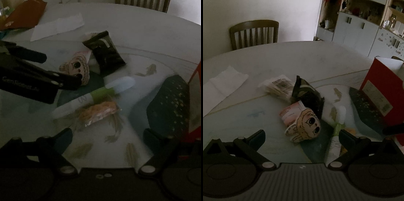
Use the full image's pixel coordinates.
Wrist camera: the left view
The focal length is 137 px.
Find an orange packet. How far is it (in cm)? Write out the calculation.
Location: (100, 112)
Edge pixels: (79, 120), (116, 103)
Apparent size = √((116 - 79)² + (120 - 103)²) = 41 px
True size ≈ 5.8 cm
Depth = focal length × true size / apparent size = 137 × 5.8 / 41 = 19.4 cm
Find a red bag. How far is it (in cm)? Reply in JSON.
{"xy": [25, 15], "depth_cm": 37.8}
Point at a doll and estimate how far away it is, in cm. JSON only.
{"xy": [82, 64], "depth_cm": 21.1}
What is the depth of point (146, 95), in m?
0.223
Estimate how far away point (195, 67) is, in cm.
26.5
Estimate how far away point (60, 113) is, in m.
0.196
